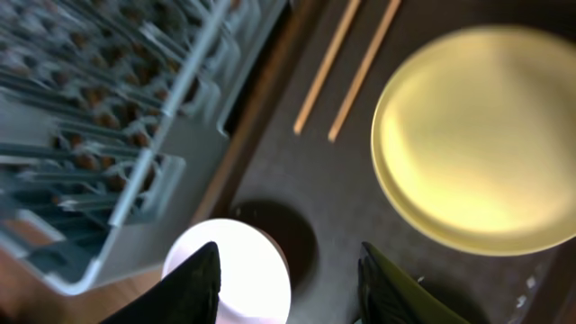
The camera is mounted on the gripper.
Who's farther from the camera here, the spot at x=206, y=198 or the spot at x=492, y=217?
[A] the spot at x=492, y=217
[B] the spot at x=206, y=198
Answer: B
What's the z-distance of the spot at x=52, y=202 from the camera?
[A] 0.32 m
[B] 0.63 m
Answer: A
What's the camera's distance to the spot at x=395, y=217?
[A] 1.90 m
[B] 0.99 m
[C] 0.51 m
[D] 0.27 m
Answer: D
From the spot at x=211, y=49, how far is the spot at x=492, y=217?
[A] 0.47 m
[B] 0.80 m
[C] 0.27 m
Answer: C
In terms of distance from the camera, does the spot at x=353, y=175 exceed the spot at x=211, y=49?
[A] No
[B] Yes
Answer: B
